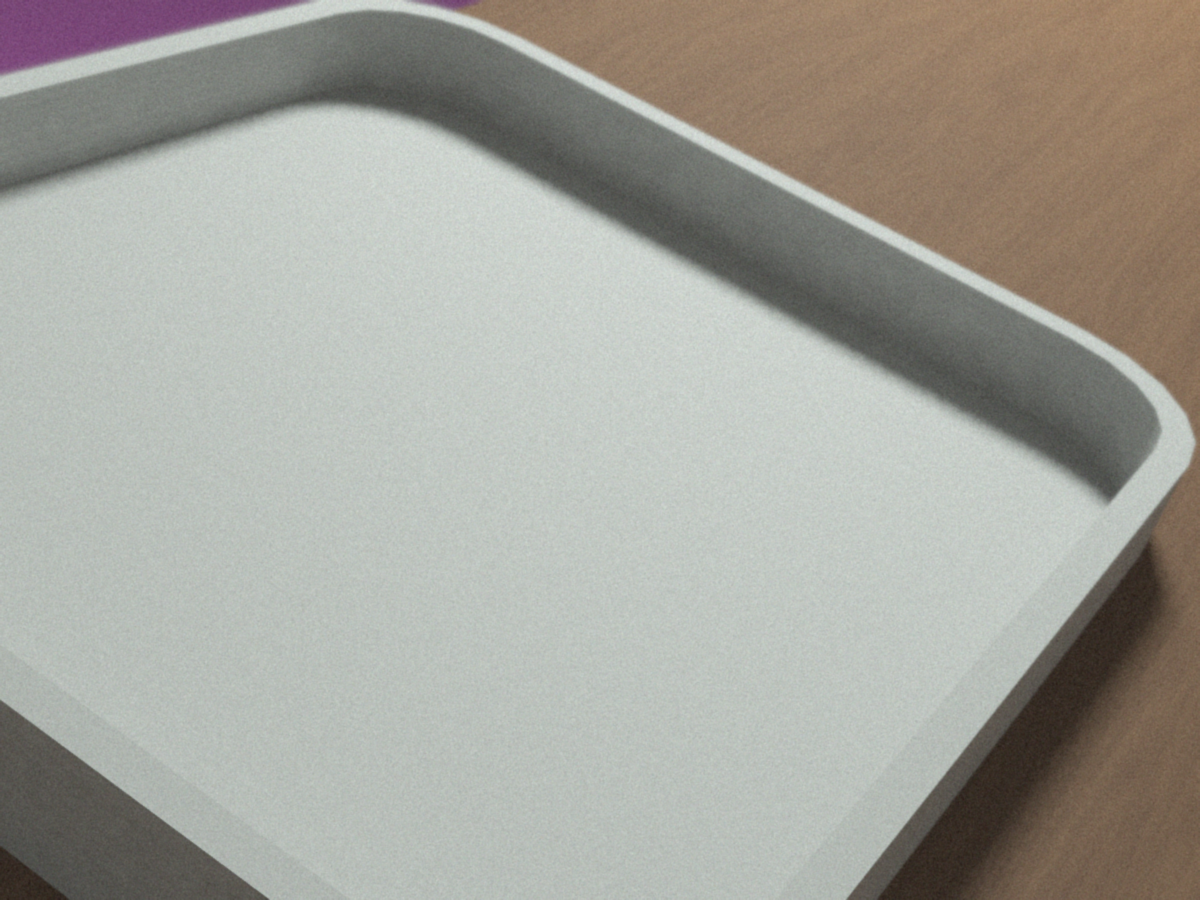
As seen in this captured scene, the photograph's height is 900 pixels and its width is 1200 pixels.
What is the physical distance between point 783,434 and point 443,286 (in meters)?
0.079

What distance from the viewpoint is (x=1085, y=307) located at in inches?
19.72

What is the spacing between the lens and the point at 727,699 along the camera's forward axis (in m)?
0.317

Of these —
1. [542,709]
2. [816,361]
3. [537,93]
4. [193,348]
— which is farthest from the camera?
[537,93]

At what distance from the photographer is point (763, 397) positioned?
0.406m

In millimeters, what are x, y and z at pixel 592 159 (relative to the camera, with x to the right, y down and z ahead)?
(-2, -72, 474)

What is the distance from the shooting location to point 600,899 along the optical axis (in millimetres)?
271

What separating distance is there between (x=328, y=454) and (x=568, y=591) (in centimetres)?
5.2

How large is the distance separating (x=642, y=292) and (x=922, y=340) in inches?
2.66

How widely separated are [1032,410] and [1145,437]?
0.110 ft

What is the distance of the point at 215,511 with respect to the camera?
321 mm

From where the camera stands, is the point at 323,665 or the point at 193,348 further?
the point at 193,348

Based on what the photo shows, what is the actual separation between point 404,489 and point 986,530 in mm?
123

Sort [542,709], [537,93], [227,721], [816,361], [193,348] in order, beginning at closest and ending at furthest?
[227,721] < [542,709] < [193,348] < [816,361] < [537,93]

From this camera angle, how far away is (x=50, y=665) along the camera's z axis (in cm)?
27.9

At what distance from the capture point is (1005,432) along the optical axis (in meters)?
0.424

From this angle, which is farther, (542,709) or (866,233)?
(866,233)

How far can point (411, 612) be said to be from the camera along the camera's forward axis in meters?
0.313

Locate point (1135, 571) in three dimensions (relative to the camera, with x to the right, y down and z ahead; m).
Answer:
(0.111, 0.025, 0.395)

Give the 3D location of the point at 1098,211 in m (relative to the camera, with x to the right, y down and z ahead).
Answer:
(0.147, -0.071, 0.562)

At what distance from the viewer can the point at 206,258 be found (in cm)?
38.9

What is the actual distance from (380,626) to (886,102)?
0.336 m

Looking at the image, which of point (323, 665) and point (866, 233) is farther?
point (866, 233)
